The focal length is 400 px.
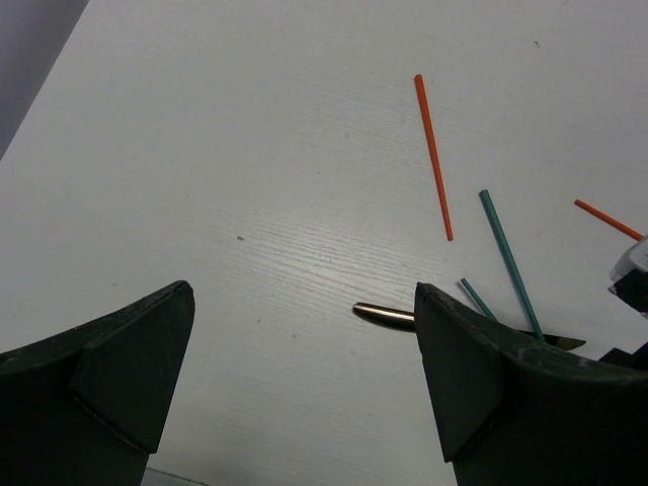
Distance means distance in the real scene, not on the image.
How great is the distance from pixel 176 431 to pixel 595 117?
53.1cm

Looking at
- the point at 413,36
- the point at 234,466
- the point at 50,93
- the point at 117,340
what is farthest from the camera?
the point at 413,36

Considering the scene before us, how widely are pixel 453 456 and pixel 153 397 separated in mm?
85

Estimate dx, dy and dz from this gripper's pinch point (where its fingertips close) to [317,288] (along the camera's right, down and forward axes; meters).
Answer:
(0.006, 0.021, 0.220)

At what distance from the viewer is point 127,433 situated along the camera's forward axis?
99 millimetres

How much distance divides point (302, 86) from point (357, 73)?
64 mm

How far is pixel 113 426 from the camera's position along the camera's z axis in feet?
0.302

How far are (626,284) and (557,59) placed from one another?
35.0 cm

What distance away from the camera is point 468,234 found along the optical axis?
391 millimetres

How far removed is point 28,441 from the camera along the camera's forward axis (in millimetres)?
67

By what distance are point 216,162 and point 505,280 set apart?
307 millimetres

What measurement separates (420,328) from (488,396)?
5.5 cm

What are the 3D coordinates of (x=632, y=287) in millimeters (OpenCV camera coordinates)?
(174, 22, 217)

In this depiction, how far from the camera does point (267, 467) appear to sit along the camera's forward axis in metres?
0.327

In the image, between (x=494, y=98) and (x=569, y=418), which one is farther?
(x=494, y=98)

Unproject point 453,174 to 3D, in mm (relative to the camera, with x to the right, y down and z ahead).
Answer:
(140, -74, 408)

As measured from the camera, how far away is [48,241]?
1.213 feet

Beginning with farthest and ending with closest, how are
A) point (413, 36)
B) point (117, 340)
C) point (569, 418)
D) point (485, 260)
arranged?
point (413, 36), point (485, 260), point (117, 340), point (569, 418)

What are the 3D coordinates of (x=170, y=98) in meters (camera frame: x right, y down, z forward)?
(-0.154, -0.156, 0.416)

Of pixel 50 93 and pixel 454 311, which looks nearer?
pixel 454 311

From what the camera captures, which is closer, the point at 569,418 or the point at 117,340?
the point at 569,418

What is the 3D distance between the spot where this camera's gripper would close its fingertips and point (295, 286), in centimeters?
22.1

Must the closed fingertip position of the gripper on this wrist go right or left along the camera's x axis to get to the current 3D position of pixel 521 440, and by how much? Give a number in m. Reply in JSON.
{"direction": "right", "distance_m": 0.042}

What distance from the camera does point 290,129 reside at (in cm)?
41.3

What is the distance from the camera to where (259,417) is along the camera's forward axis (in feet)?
1.107

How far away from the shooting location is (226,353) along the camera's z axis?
35.0 centimetres

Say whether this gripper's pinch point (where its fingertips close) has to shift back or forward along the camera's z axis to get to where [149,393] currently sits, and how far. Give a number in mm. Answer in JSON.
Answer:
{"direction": "back", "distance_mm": 38}
